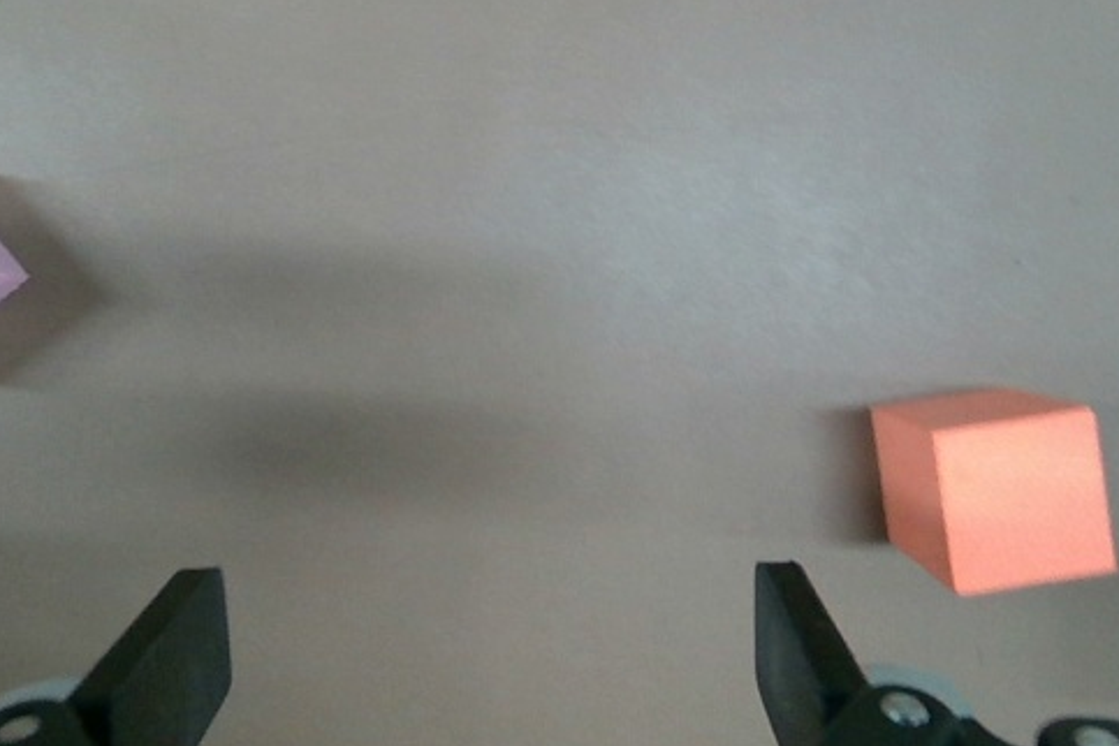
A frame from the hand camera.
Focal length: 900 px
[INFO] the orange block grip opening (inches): 3
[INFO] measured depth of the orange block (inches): 13
